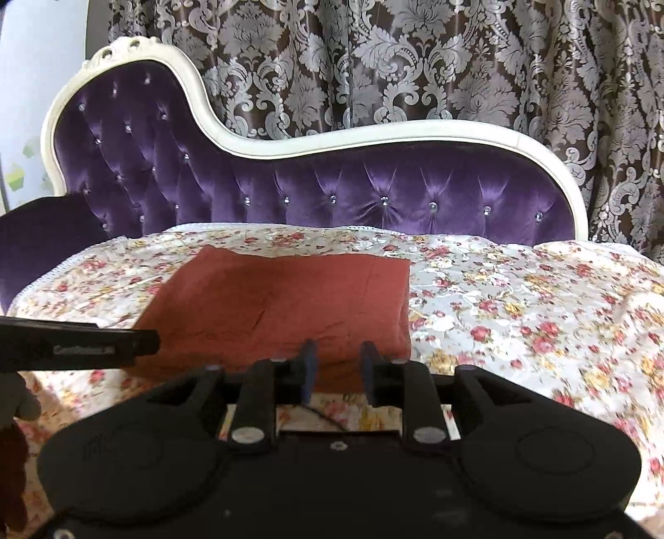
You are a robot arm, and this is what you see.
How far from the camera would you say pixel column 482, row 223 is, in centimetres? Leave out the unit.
48.7
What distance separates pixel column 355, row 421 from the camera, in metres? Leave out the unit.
0.214
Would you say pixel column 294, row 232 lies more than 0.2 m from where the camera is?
Yes
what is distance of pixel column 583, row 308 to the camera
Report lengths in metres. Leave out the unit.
0.295
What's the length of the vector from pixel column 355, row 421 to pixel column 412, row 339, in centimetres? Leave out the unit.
10.8
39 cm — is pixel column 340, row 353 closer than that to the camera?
Yes
